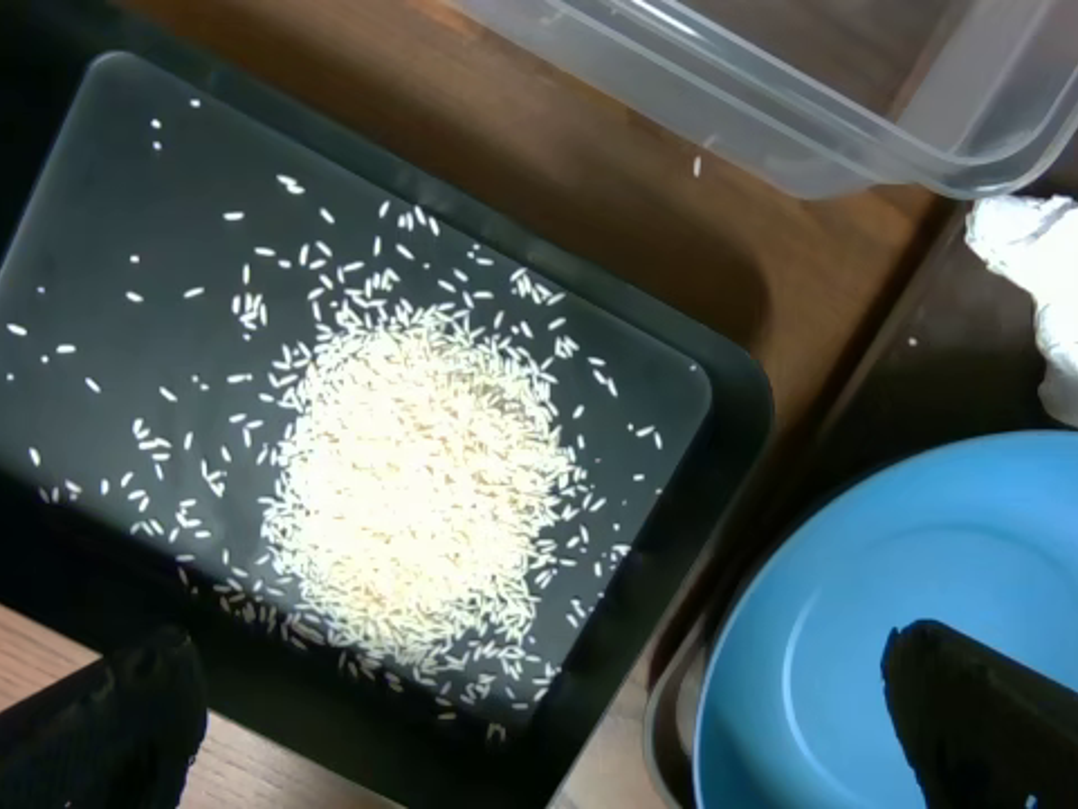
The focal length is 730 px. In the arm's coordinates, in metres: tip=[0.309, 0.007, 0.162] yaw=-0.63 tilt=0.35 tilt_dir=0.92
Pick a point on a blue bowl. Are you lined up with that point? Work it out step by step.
Blue bowl: pixel (1056, 540)
Spot straight below the gripper: (534, 448)
Error right in the image ≈ 0.186 m
Error up in the image ≈ -0.030 m
Image right, in the arm's axes = (cos(yaw), sin(yaw)) = (cos(-0.63), sin(-0.63)) = (0.808, -0.589)
Image up, in the arm's axes = (-sin(yaw), cos(yaw)) = (0.589, 0.808)
Move = error right × image right + error up × image up = 0.186 × (0.808, -0.589) + (-0.030) × (0.589, 0.808) = (0.133, -0.134) m
Goal = tip + move = (0.309, 0.007) + (0.133, -0.134) = (0.442, -0.127) m
Length of the move = √(0.133² + (-0.134)²) = 0.189 m
Lined up (within 0.02 m)? 0.189 ≥ 0.02, so no
